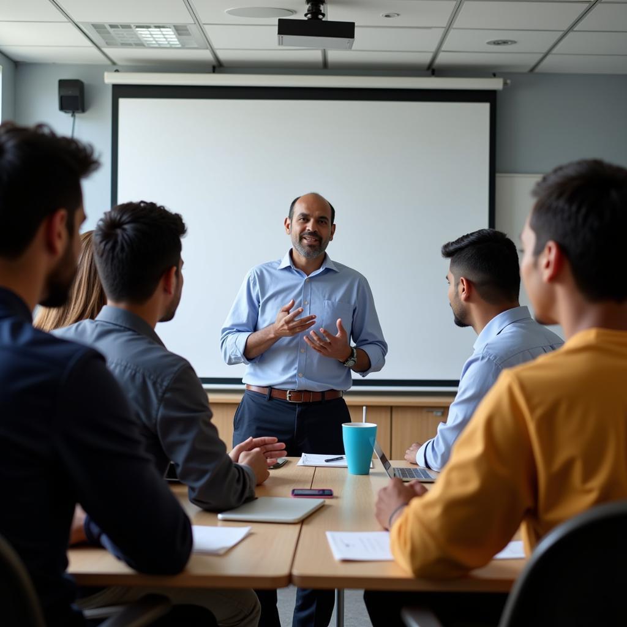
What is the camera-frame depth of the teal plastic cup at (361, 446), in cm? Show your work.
Opposite edges: (359, 422), (359, 475)
Physical size across the line of sight ~ 15.0 cm
Apparent size = 475 - 422 = 53 px
Focal length ~ 720 px
Depth = focal length * physical size / apparent size = 720 * 15.0 / 53 = 203.8 cm
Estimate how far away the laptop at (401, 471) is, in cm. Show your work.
Opposite edges: (374, 449), (434, 481)
Physical size across the line of sight ~ 19.8 cm
Apparent size = sqrt((434 - 374)**2 + (481 - 449)**2) = 68 px
Depth = focal length * physical size / apparent size = 720 * 19.8 / 68 = 209.6 cm
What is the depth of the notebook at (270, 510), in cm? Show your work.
Opposite edges: (218, 518), (324, 500)
Physical size across the line of sight ~ 24.3 cm
Apparent size = sqrt((324 - 218)**2 + (518 - 500)**2) = 108 px
Depth = focal length * physical size / apparent size = 720 * 24.3 / 108 = 162.0 cm
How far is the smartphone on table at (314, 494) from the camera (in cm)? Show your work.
Opposite edges: (291, 493), (333, 493)
Physical size across the line of sight ~ 10.7 cm
Apparent size = 333 - 291 = 42 px
Depth = focal length * physical size / apparent size = 720 * 10.7 / 42 = 183.4 cm
